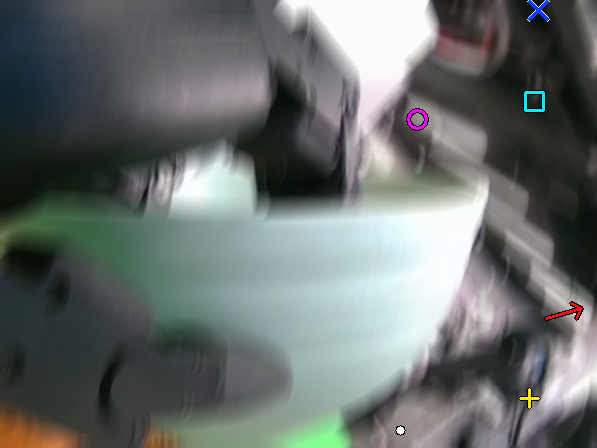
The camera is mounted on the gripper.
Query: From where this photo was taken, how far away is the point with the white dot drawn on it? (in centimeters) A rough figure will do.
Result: 351
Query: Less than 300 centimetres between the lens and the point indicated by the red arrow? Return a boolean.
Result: false
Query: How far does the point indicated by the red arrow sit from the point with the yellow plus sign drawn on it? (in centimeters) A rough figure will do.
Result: 437
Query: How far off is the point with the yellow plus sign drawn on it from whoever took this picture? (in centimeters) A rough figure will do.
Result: 244
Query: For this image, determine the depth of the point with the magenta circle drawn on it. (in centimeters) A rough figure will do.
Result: 678
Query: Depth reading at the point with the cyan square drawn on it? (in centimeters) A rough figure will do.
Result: 548
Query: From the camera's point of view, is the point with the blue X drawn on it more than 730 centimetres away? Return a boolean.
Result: false
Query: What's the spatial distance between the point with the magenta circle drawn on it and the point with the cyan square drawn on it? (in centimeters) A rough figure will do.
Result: 158
